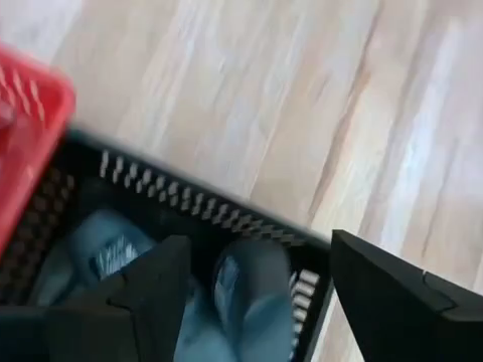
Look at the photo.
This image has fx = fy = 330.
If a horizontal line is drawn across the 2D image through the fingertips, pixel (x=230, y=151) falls above it.
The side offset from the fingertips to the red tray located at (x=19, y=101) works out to 11.0 centimetres left.
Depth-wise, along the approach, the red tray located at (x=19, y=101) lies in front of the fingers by 6.1 centimetres.
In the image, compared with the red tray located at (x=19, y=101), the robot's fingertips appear lower.
